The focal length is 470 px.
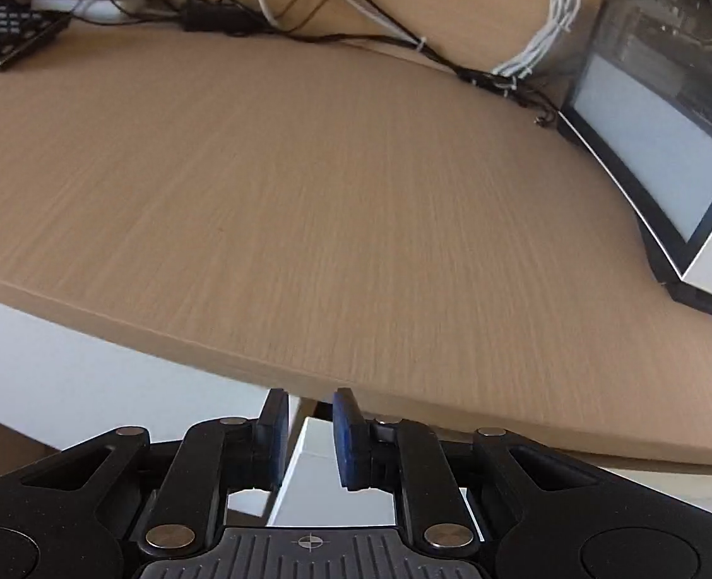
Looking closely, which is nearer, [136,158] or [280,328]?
[280,328]

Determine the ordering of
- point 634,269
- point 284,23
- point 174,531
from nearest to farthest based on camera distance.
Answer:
1. point 174,531
2. point 634,269
3. point 284,23

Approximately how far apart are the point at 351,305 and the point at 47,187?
0.587 feet

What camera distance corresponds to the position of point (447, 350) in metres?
0.204

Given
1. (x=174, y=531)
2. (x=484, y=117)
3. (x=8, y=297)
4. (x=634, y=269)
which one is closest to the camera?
(x=174, y=531)

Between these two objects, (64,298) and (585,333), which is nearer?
(64,298)

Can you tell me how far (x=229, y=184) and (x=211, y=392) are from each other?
0.123 metres

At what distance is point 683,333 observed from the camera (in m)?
0.274

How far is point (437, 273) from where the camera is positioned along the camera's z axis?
0.242m

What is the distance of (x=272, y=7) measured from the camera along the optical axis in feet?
1.802

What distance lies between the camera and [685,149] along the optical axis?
11.71 inches

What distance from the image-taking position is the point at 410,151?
35.3cm

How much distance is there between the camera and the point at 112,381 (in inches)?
7.63

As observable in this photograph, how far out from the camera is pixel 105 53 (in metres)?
0.392

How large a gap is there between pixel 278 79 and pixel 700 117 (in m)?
0.377

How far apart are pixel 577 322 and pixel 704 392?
0.354ft

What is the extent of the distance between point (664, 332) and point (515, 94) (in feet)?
1.415

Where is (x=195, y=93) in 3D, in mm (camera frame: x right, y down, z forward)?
(-128, -160, 345)

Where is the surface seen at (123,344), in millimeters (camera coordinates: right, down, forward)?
(-95, 23, 175)

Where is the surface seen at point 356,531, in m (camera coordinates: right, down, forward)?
(0.001, 0.035, 0.062)

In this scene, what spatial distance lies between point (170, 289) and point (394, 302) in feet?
0.329

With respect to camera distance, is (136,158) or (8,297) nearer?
(8,297)

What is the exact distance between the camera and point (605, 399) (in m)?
0.207
